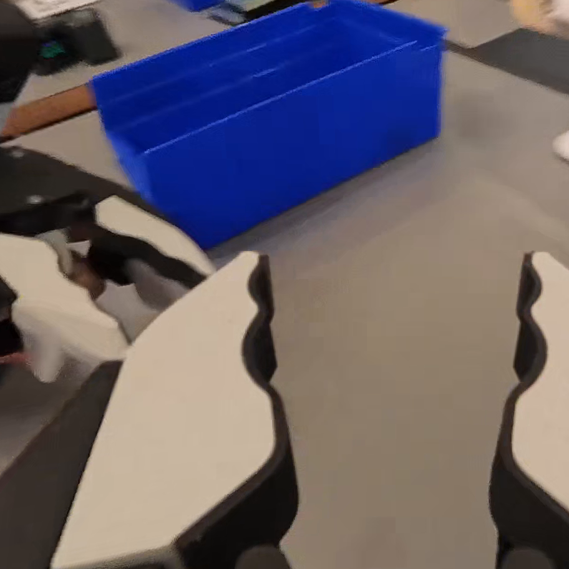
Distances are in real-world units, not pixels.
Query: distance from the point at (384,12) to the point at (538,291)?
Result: 0.488 meters.
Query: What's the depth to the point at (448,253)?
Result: 0.369 meters.
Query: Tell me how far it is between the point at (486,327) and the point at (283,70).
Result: 0.418 meters.
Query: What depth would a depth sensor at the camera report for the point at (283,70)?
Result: 0.598 meters.
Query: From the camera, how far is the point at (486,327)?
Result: 0.309 meters.
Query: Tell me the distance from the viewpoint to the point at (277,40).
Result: 0.580 meters.
